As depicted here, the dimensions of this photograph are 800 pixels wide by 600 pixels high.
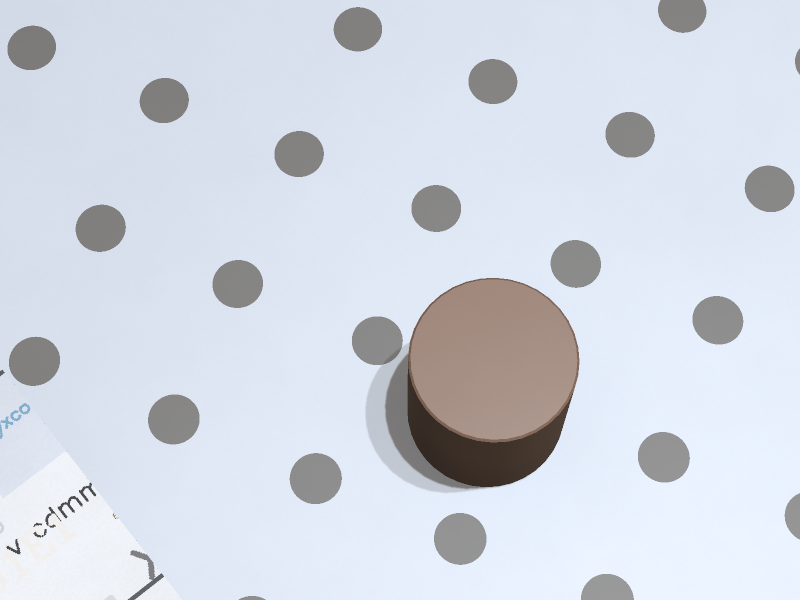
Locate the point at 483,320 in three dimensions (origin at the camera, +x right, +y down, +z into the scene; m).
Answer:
(0.023, 0.006, 0.579)

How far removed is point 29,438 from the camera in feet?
2.057

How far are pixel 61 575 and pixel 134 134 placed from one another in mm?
142

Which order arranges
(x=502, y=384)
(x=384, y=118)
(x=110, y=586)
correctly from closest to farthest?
(x=502, y=384), (x=110, y=586), (x=384, y=118)

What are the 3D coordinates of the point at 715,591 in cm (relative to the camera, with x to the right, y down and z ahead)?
(9.4, 8.6, 61.3)

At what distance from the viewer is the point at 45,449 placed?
62.6cm

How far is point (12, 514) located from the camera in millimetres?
620

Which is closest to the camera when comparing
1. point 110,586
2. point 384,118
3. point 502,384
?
point 502,384

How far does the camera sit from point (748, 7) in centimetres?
67.1

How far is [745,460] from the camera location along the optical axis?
625 mm

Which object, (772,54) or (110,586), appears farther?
(772,54)

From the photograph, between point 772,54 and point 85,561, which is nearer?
point 85,561

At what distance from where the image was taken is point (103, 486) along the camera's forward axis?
0.623 m

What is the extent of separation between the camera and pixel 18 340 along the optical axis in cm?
63.7

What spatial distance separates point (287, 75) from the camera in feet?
2.178

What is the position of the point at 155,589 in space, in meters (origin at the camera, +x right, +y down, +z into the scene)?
(-0.072, 0.086, 0.613)

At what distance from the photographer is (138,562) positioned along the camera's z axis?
2.019 feet

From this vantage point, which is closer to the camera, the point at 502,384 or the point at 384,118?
the point at 502,384

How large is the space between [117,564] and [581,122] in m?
0.201

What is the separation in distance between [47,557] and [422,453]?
0.381 feet

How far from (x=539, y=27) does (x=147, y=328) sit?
0.160 meters

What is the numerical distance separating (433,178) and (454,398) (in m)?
0.104

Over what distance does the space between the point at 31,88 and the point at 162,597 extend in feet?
0.560
